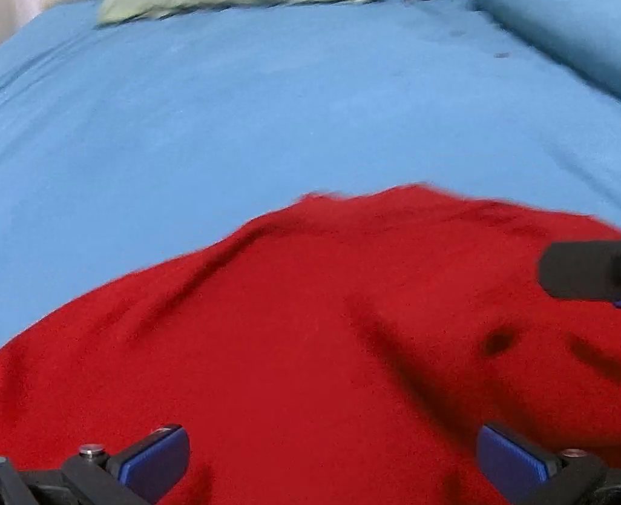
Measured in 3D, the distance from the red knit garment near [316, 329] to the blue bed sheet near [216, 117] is 28.3 cm.
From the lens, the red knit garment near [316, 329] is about 22.1 cm away.
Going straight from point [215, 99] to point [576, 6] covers 65.8 cm.
